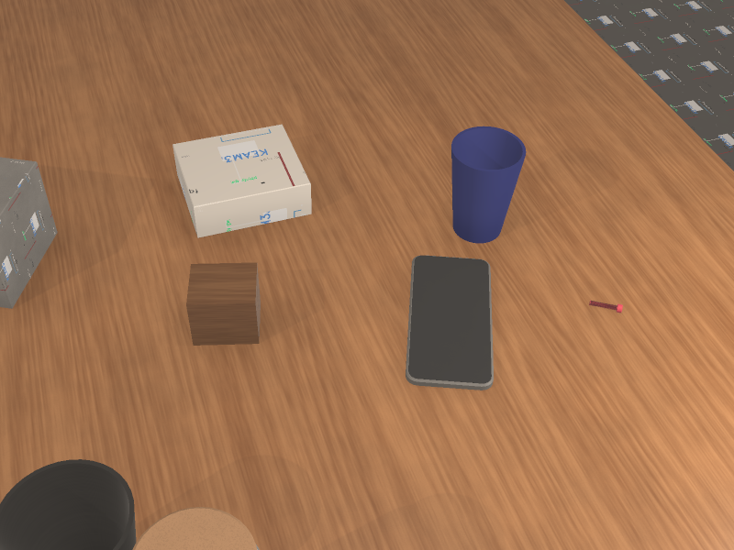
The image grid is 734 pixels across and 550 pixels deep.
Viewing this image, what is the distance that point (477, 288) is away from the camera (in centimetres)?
83.5

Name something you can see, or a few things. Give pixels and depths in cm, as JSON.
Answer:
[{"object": "block", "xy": [224, 303], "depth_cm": 75.4}, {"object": "cup", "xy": [483, 186], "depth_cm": 82.9}]

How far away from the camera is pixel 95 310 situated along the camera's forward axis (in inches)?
32.08

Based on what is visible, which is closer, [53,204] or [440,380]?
[440,380]

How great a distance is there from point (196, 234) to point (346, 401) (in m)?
0.25

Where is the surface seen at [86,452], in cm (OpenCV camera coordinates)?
(-21.8, 13.8, 71.0)

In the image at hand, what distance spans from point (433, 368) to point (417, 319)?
56mm

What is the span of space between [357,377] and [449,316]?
0.10m

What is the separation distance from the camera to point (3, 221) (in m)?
0.78

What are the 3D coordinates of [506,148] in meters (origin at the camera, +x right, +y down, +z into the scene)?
(0.132, -0.119, 0.864)

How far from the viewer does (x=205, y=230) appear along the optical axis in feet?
2.89

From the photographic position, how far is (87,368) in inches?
30.23

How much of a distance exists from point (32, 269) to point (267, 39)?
457 mm

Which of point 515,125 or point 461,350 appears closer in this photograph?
point 461,350

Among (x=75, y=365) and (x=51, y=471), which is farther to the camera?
(x=75, y=365)

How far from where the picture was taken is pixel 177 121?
1018 mm

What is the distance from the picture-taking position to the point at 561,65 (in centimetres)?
111.9

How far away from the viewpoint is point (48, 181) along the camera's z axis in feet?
3.08
